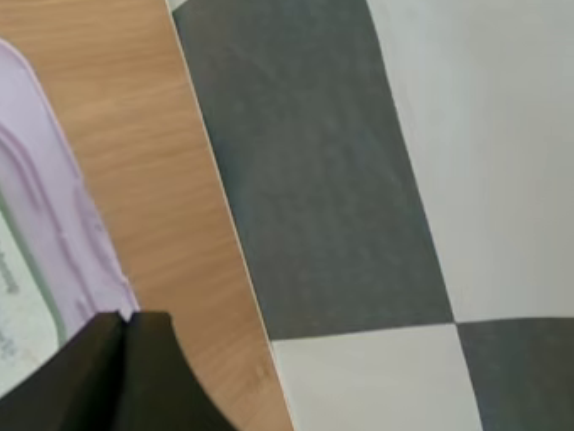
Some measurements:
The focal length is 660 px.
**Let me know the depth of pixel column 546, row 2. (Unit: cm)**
19.8 cm

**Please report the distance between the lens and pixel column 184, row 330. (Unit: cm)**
26.4 cm

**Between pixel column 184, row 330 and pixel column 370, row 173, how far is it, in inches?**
3.8 in

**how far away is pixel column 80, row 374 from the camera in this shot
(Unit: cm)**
8.7 cm

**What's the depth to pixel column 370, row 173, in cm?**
25.6 cm

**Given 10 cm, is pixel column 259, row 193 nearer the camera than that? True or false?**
false

